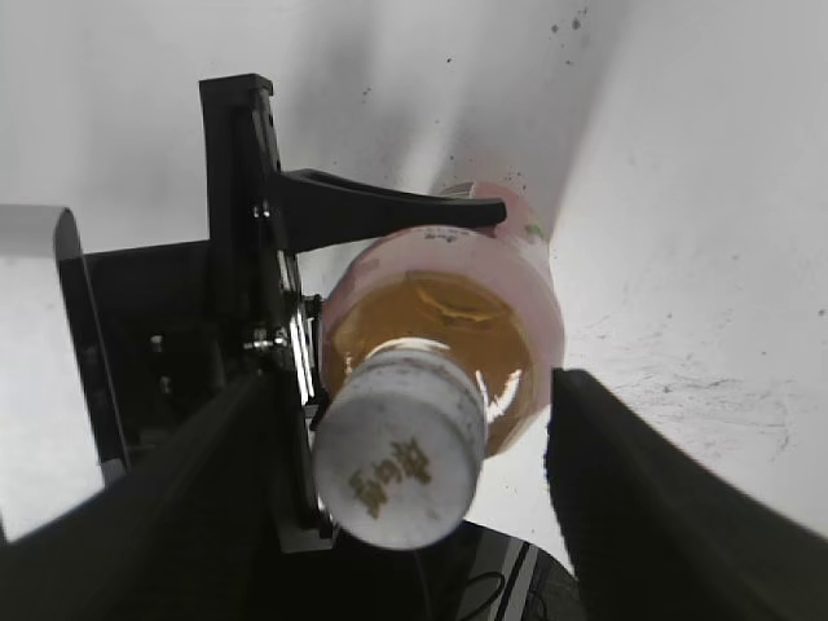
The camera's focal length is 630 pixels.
- What's the distance from the claw tips to the bottle in centimeters?
- roughly 2.1 cm
- In this picture, how far from the camera is the white-grey cap in centimeters?
- The white-grey cap sits about 9.7 cm away.
- Compute the lateral displacement of the white-grey cap from the center of the fingertips. Measure in centimeters.
- 0.2 cm left to line up with the white-grey cap.
